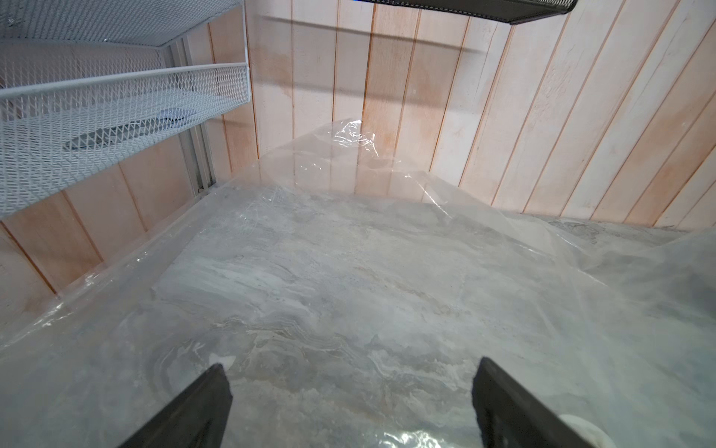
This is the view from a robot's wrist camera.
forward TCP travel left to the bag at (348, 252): 0.214 m
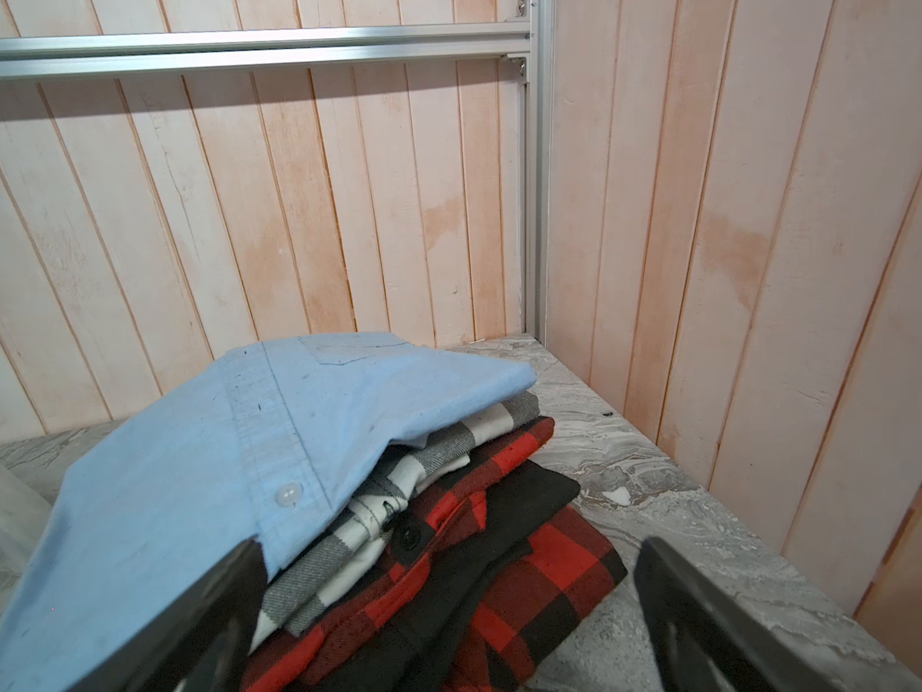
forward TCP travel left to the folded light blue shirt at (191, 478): 0.096 m
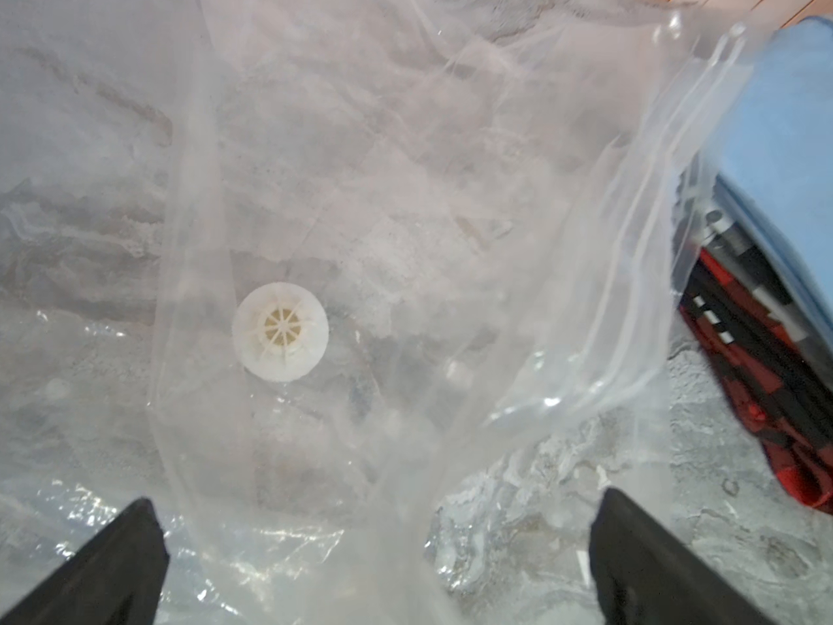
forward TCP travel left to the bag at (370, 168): 0.244 m
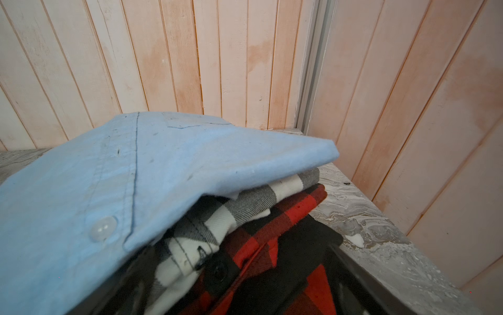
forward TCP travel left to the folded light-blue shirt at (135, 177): 0.041 m
